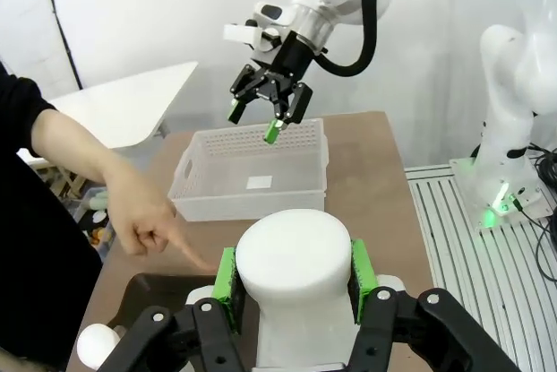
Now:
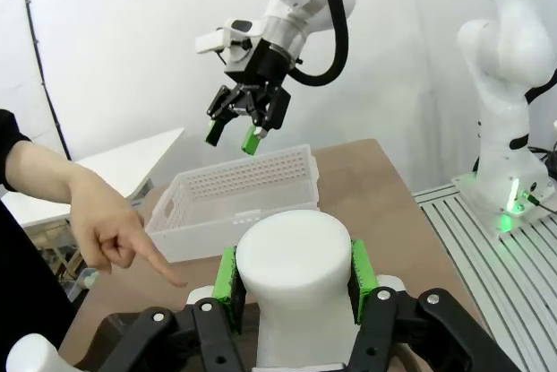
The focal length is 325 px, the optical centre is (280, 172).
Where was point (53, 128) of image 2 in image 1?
[62, 52]
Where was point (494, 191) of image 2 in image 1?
[485, 188]
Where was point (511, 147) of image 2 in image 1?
[508, 155]
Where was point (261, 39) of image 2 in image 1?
[290, 32]
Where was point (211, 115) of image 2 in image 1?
[235, 94]
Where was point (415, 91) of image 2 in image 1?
[431, 53]
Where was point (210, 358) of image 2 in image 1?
on the gripper
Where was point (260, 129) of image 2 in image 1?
[281, 123]
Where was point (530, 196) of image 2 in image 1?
[515, 200]
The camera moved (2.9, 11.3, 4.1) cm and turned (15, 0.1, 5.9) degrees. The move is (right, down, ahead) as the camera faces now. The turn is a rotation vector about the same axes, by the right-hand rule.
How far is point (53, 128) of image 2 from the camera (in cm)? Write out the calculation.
In image 1: (62, 52)
Lens distortion: too large to triangulate
Estimated depth ≈ 168.5 cm
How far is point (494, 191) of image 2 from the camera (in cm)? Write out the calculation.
In image 1: (485, 188)
Lens distortion: too large to triangulate
Estimated depth ≈ 58.0 cm
